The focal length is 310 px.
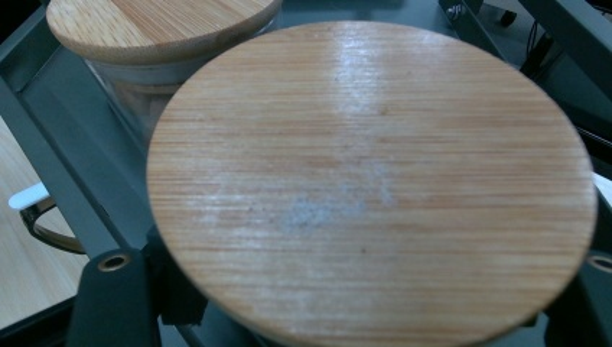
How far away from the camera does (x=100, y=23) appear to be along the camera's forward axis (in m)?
0.092

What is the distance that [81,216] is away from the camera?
0.128 metres

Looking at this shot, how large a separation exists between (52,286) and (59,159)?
15.0 centimetres

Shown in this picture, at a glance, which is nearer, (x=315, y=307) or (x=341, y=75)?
(x=315, y=307)

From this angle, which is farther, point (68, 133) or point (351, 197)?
point (68, 133)

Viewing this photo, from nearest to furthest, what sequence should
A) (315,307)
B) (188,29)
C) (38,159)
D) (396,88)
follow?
(315,307)
(396,88)
(188,29)
(38,159)

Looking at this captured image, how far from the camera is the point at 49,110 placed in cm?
18.7

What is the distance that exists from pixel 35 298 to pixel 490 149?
0.308m

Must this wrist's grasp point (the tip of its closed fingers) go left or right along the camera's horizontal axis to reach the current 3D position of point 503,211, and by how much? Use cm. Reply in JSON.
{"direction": "right", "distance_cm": 2.2}

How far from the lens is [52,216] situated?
0.273 metres

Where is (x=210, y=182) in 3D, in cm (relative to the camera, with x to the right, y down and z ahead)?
(-1.6, 0.2, 5.3)

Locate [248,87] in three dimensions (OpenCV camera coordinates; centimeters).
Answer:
(-1.2, -1.8, 6.6)

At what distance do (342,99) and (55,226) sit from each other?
0.307m

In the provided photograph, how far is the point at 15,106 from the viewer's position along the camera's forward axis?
0.549 ft

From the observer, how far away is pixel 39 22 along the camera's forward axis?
0.655ft

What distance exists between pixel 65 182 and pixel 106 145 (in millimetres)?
41

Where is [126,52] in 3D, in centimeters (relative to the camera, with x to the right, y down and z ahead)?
(-5.0, -3.4, 8.8)

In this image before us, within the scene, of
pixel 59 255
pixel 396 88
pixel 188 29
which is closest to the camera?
pixel 396 88

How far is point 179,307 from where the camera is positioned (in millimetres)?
73

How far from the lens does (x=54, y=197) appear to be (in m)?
0.133

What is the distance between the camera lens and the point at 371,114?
61 millimetres

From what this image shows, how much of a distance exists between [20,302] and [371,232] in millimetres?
298

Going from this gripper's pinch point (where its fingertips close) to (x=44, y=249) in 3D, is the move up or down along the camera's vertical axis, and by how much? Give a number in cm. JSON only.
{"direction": "down", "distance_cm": 5.5}

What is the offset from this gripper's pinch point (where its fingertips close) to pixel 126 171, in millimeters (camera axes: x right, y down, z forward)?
(-103, -8, 52)

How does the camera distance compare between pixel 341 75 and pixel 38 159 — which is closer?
pixel 341 75

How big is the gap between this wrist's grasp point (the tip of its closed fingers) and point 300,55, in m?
0.054
